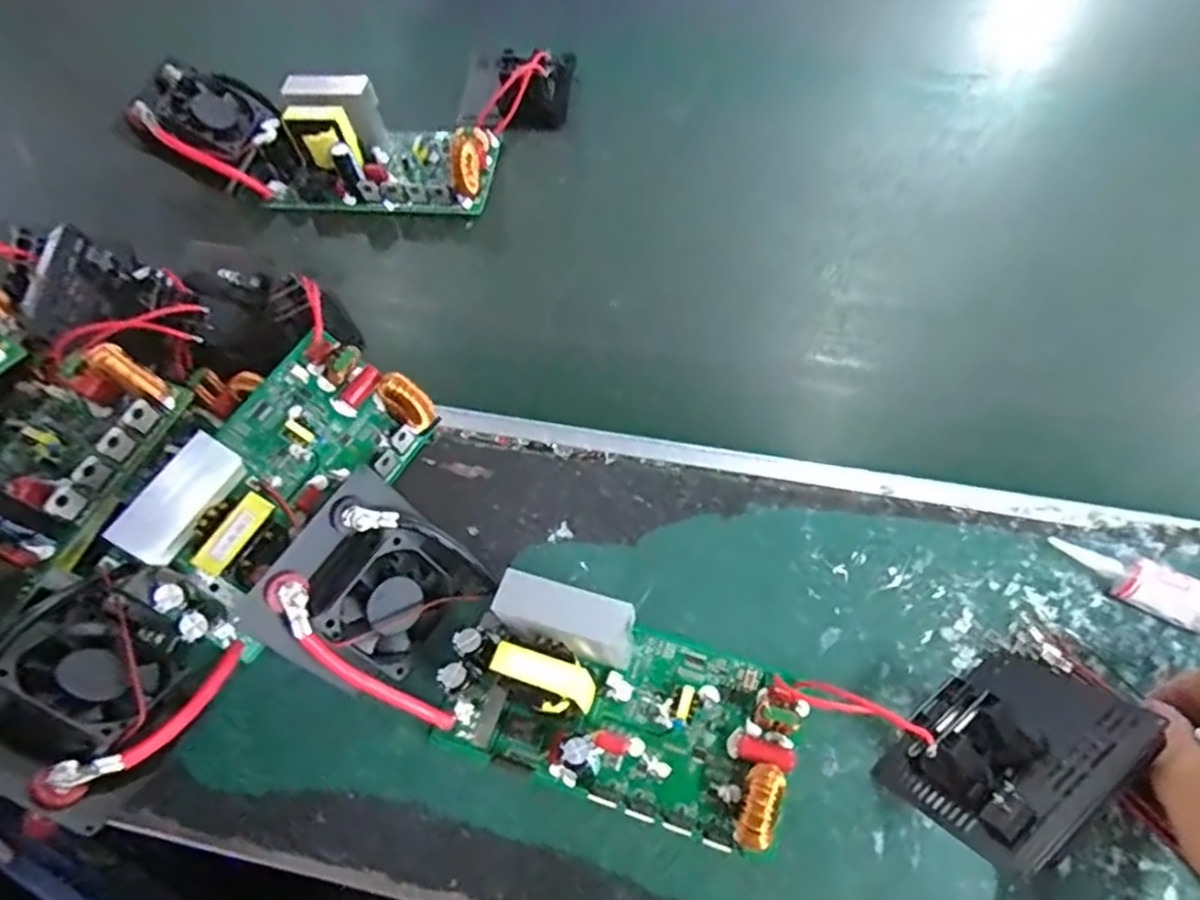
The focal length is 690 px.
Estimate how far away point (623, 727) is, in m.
0.329
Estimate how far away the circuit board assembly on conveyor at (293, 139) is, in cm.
55.8
